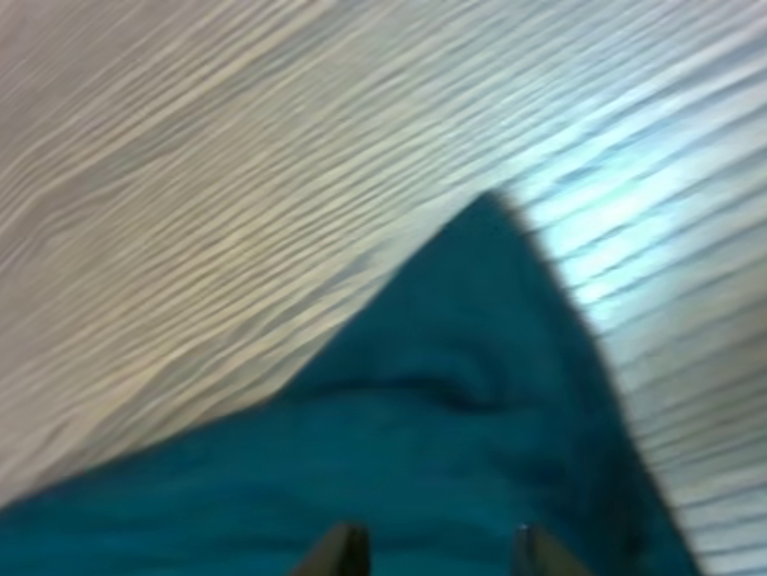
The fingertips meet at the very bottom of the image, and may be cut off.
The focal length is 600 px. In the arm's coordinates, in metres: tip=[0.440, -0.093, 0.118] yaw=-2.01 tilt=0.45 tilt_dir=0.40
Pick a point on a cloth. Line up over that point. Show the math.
Cloth: pixel (439, 435)
Where the gripper would land: (557, 388)
Offset right in the picture ≈ -0.043 m
Offset up in the picture ≈ -0.023 m
Picture right, in the arm's axes = (cos(yaw), sin(yaw)) = (cos(-2.01), sin(-2.01)) = (-0.425, -0.905)
Picture up, in the arm's axes = (-sin(yaw), cos(yaw)) = (0.905, -0.425)
Move = offset right × picture right + offset up × picture up = -0.043 × (-0.425, -0.905) + (-0.023) × (0.905, -0.425) = (-0.003, 0.049) m
New position = tip + move = (0.440, -0.093) + (-0.003, 0.049) = (0.437, -0.044) m
Distance to move = √((-0.003)² + 0.049²) = 0.049 m
Lined up before the move (within 0.02 m)? 0.049 ≥ 0.02, so no
